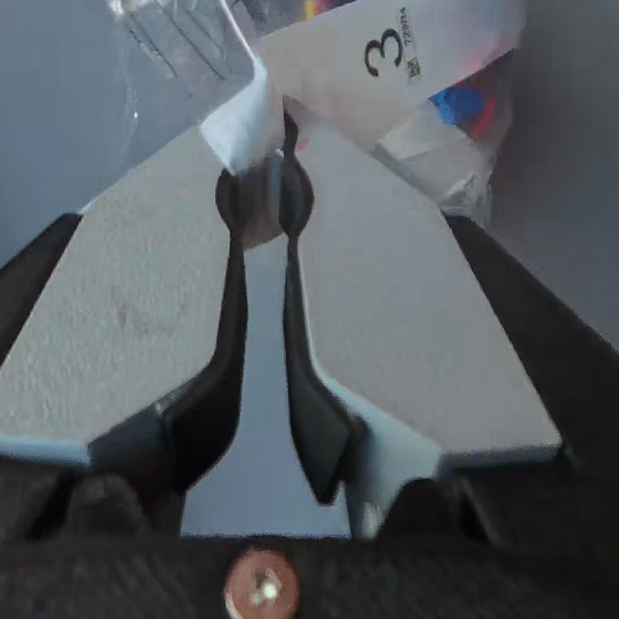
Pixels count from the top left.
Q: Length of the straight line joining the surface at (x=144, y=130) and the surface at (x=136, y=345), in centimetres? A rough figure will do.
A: 22 centimetres.
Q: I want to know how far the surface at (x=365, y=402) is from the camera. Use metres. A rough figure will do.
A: 0.07 metres.
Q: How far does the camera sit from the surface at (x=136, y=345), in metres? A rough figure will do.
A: 0.08 metres.
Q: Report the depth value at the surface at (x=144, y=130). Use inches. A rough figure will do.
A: 11 inches.
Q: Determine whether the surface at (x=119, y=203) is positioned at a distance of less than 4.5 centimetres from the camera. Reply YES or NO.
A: NO.
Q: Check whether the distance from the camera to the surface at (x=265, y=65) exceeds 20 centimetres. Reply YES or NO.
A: NO.
